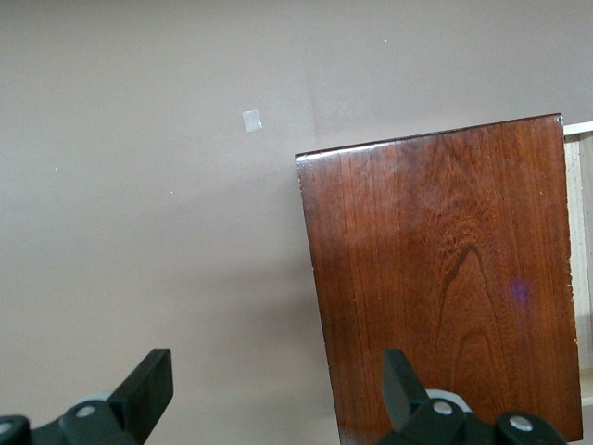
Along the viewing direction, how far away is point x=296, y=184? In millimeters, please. 550 mm.
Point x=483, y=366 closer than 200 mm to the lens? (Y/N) N.
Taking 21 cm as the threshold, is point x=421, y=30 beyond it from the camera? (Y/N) Y.
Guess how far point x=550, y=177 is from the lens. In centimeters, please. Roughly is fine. 34 cm.
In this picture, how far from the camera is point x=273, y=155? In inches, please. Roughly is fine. 21 in.
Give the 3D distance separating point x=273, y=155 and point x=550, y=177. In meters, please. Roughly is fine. 0.35 m.
